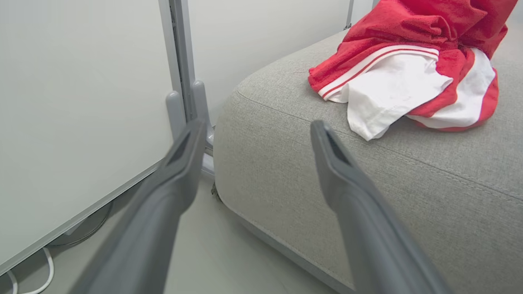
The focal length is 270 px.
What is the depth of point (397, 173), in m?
0.291
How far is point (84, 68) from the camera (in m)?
0.466
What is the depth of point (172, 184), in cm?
7.4
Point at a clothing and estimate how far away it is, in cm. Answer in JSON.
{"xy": [407, 68], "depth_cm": 30.0}
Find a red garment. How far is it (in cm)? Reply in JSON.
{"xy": [444, 18], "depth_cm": 31.6}
